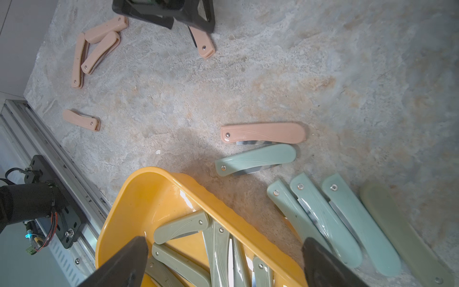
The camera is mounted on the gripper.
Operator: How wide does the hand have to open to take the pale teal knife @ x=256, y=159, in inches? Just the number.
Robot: 1.0
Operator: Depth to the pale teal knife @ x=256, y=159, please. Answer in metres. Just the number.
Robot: 0.196
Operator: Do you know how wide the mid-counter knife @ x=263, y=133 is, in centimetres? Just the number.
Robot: 2.1
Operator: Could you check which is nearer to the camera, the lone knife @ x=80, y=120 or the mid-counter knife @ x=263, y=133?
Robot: mid-counter knife
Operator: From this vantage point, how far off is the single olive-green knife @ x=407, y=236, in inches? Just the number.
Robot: 5.8
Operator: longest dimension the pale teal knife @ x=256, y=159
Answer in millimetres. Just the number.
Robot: 99
